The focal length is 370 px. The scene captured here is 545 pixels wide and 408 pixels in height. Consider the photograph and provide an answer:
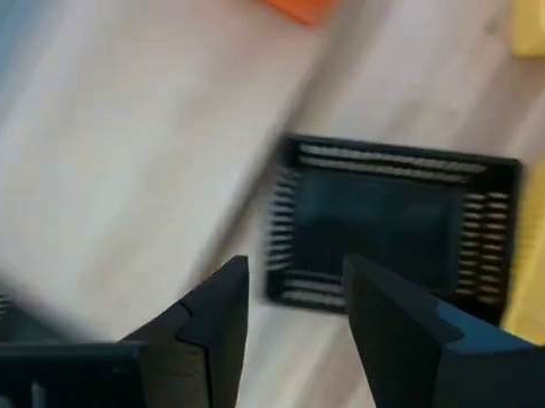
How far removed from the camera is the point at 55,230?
0.888 feet

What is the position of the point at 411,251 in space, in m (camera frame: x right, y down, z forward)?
(0.108, 0.037, 0.288)

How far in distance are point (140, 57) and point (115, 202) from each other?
0.109m

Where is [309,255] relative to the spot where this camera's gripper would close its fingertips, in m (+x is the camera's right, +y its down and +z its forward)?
(0.022, 0.021, 0.184)

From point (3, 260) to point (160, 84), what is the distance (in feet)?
0.593

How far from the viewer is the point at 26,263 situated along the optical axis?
27.1 centimetres

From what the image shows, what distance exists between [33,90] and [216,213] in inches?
6.88

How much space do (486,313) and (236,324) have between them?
0.766 ft

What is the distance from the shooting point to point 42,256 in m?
0.270

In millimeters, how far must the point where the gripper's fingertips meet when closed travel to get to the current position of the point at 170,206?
175

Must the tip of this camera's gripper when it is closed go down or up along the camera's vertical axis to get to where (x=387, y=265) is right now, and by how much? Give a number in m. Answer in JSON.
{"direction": "down", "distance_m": 0.028}

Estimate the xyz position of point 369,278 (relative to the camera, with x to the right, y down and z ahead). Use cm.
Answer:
(2.3, 1.8, 8.8)

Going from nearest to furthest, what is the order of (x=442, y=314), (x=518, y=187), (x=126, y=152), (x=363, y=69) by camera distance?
(x=442, y=314)
(x=518, y=187)
(x=126, y=152)
(x=363, y=69)

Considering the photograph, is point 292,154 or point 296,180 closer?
point 292,154

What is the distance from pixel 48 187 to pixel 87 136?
5.0 centimetres

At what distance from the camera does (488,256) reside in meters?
0.258

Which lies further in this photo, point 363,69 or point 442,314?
point 363,69

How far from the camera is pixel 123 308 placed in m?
0.264

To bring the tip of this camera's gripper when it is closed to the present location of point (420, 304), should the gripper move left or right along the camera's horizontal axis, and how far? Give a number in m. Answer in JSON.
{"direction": "right", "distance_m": 0.023}

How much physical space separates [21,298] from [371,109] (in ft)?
1.028

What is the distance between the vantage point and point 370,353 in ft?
0.283

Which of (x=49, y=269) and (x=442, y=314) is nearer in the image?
(x=442, y=314)

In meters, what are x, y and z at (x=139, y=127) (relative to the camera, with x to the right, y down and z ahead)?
(-0.098, -0.056, 0.268)

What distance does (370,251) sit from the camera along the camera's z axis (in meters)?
0.290

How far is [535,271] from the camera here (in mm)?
279

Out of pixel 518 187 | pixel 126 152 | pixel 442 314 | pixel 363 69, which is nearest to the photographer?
pixel 442 314

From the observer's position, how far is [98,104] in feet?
0.890
